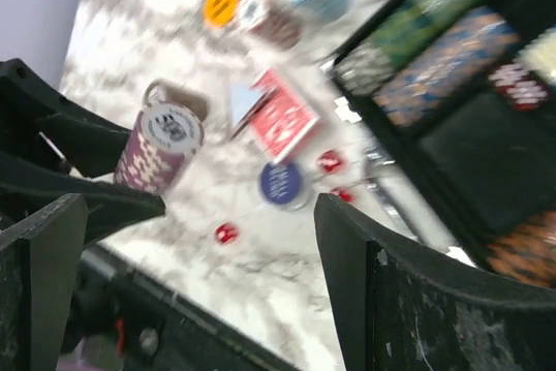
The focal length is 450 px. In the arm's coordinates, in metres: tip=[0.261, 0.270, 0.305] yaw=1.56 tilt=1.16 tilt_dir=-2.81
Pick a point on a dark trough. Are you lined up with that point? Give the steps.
Dark trough: pixel (491, 150)
Going straight down, the gripper lands at: (428, 214)
Offset right in the image: about 0.051 m
Offset up in the image: about 0.048 m
Image right, in the arm's axes = (cos(yaw), sin(yaw)) = (cos(1.56), sin(1.56)) = (0.011, 1.000)
Image up, in the arm's axes = (-sin(yaw), cos(yaw)) = (-1.000, 0.011)
Move = offset right * image right + offset up * image up = 0.051 * (0.011, 1.000) + 0.048 * (-1.000, 0.011) = (-0.047, 0.052) m
Goal = tip + move = (0.261, 0.270) + (-0.047, 0.052) = (0.214, 0.322) m
Length of the move = sqrt((-0.047)^2 + 0.052^2) = 0.070 m
Lined up (within 0.02 m)? 0.070 >= 0.02, so no
